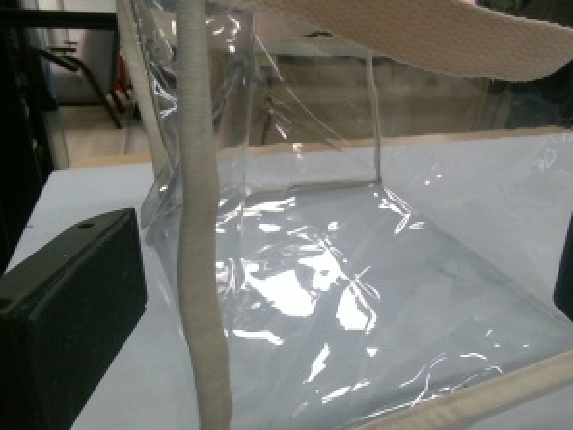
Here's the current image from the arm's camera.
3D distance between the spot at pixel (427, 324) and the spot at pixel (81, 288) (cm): 19.9
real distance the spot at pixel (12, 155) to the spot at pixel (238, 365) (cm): 139.5
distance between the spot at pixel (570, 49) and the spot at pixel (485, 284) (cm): 17.8
